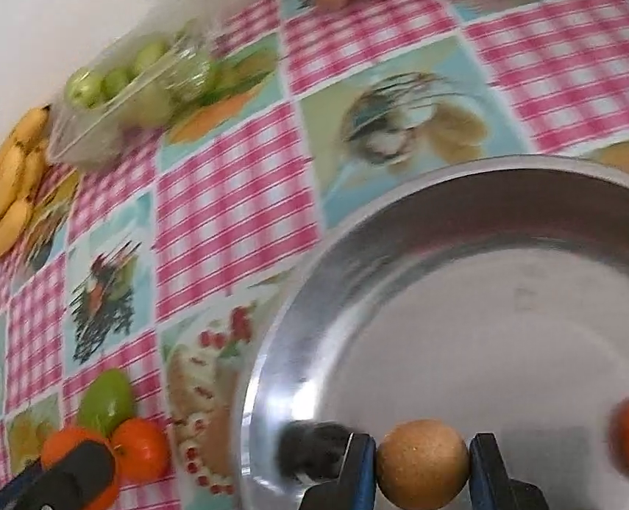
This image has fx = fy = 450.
Operator: What margin of depth does the silver bowl near (493, 237) have over the round brown fruit near (421, 464)? I need it in metres. A rough figure will do. Digits only.
Robot: 0.09
Operator: Tell me if the surface at (548, 275) is beyond 0.09 m from the camera. Yes or no?
Robot: yes
Operator: In this image, which is closer: the surface at (460, 322) or the surface at (333, 23)?
Robot: surface at (460, 322)
Operator: What depth would a depth sensor at the camera report for the surface at (596, 33)? I need it in metres. A rough figure will do. Digits only.
Robot: 0.22
Operator: Determine the distance from the surface at (460, 322) to the surface at (609, 303). I need it in metres. A rough figure will do. Digits only.
Robot: 0.07
Operator: Is the surface at (282, 22) nearer than 0.2 m to the camera or not? Yes or no?
Robot: no
Operator: Depth-wise, how much farther is the surface at (627, 51) than the surface at (609, 303)? I need it in metres. A rough figure will do. Digits only.
Robot: 0.05
